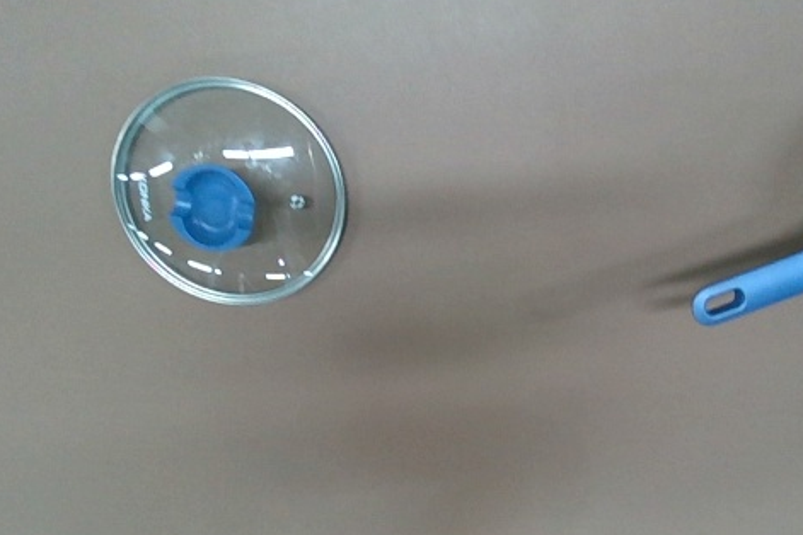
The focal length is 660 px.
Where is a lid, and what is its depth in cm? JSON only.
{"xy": [229, 181], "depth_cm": 45.1}
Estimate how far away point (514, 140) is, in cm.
49.8
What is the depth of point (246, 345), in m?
0.54
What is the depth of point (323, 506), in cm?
60.3
